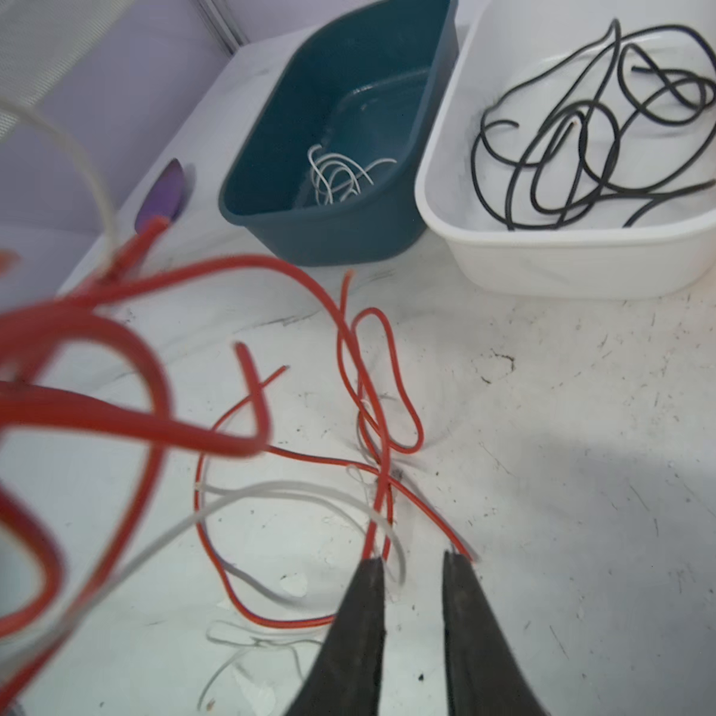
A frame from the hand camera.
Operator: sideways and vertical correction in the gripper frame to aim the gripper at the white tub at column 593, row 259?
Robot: right: 9 cm, up: 4 cm
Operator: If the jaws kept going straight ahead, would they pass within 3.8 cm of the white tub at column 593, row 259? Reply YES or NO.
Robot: NO
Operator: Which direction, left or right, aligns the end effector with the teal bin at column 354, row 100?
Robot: left
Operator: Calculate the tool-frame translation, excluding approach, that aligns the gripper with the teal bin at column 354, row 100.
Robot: left: 5 cm, up: 11 cm
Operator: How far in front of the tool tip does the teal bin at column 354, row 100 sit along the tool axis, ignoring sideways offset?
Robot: around 42 cm
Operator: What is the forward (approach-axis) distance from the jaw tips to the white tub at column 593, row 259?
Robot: around 12 cm
